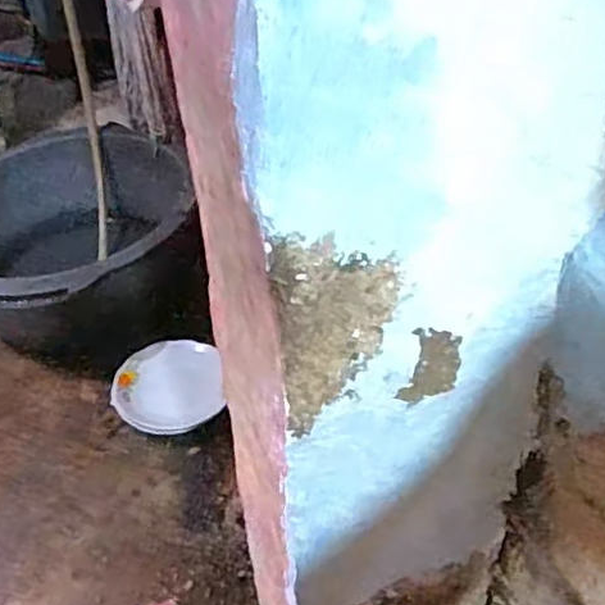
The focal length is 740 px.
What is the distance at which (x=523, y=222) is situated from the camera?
1.300ft

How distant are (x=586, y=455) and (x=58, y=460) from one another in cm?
93.8

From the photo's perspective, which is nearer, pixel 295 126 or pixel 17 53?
pixel 295 126

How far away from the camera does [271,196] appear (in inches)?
12.74

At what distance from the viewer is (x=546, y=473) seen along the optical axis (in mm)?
526

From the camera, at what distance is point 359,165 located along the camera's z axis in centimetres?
33.1

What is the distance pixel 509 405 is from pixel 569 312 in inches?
3.32

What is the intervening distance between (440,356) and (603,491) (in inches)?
5.80

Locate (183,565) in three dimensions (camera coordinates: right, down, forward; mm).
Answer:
(-171, 375, 1040)

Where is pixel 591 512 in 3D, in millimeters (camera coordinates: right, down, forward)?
(184, 135, 498)

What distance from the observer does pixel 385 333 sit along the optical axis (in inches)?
15.86

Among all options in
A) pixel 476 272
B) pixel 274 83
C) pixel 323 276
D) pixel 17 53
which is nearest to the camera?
pixel 274 83

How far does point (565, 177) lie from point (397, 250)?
93 millimetres

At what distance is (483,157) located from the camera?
1.173 ft

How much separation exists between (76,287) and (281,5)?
113.4cm

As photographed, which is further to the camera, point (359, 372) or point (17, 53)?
point (17, 53)

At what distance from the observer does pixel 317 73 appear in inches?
11.59

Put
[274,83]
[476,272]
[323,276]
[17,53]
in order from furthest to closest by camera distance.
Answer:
[17,53]
[476,272]
[323,276]
[274,83]

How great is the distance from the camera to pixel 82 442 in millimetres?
1225

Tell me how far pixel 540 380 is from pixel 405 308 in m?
0.144

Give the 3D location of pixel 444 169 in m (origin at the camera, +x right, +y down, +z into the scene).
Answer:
(0.064, -0.061, 0.353)

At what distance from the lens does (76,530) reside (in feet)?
3.582
